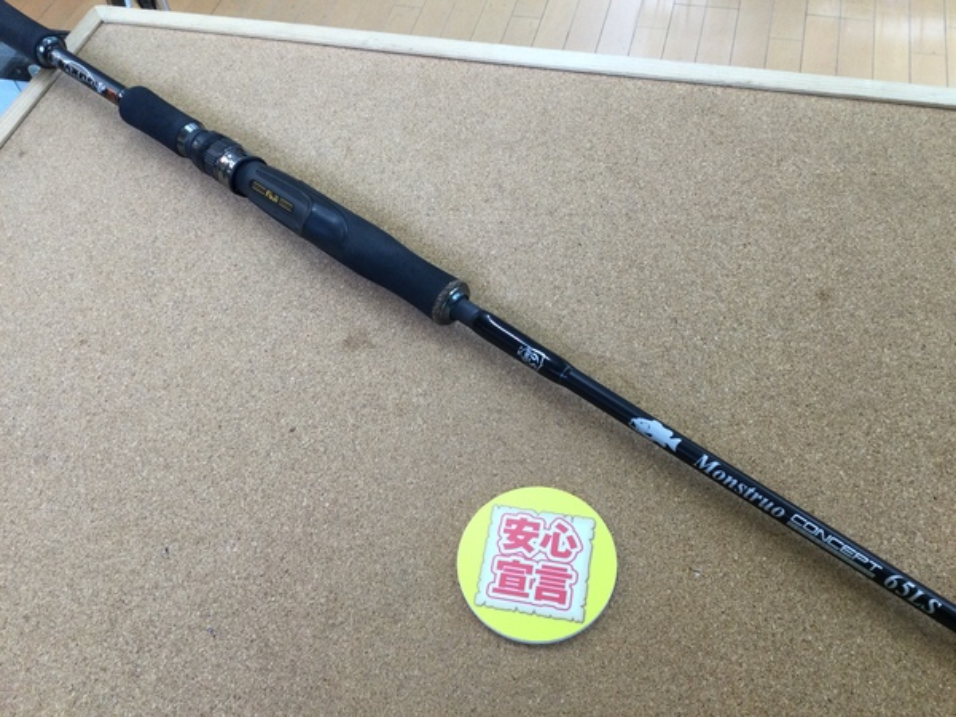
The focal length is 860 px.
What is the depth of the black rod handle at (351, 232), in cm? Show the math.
Opposite edges: (238, 170), (448, 300)
Physical span ~ 15.3 cm
Span in pixels = sqrt((448 - 238)**2 + (300 - 170)**2) = 247 px
Depth = focal length * physical span / span in pixels = 860 * 15.3 / 247 = 53.3 cm
